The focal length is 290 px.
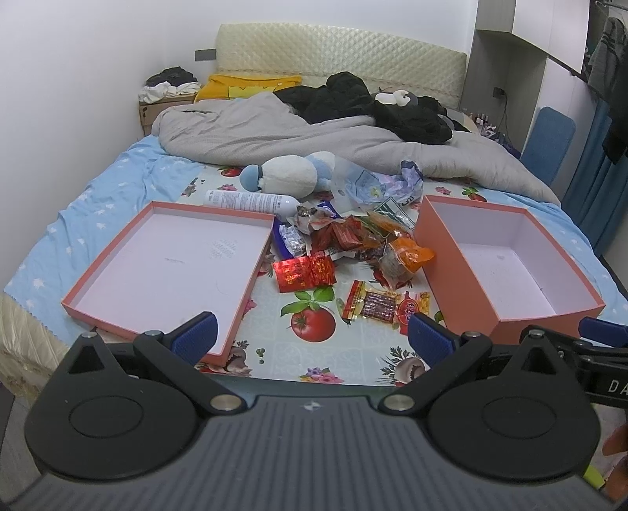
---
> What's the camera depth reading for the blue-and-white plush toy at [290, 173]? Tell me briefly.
About 63.9 cm.
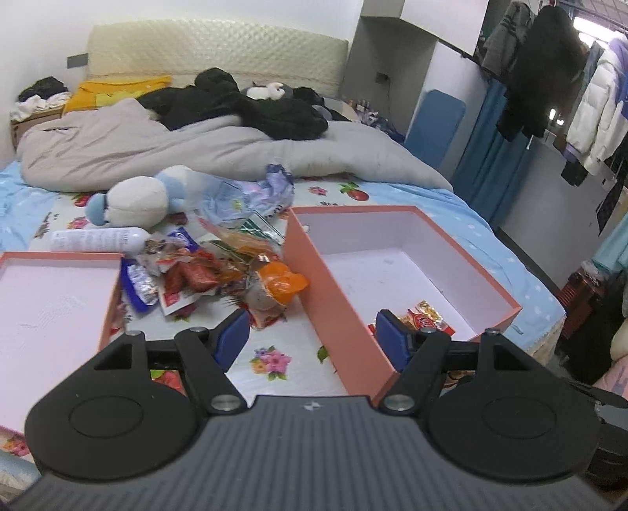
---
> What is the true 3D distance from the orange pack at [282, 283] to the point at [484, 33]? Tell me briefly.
About 244.6 cm.
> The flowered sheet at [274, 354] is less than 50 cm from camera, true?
Yes
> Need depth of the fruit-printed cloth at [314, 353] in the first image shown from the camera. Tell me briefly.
The fruit-printed cloth at [314, 353] in the first image shown sits about 40.1 cm away.
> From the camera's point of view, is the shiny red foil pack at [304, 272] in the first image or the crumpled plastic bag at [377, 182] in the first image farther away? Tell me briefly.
The crumpled plastic bag, it's more distant.
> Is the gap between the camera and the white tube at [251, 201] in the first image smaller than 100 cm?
Yes
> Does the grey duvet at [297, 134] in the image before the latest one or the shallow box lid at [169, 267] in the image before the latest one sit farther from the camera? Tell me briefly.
The grey duvet, by depth.
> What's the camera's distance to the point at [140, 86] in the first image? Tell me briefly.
About 151.0 cm from the camera.
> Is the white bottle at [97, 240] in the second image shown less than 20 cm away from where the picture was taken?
No
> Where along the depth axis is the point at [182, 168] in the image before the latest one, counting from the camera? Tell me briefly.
83.2 cm, roughly.
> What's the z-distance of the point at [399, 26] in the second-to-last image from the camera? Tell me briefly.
The depth is 160.7 cm.
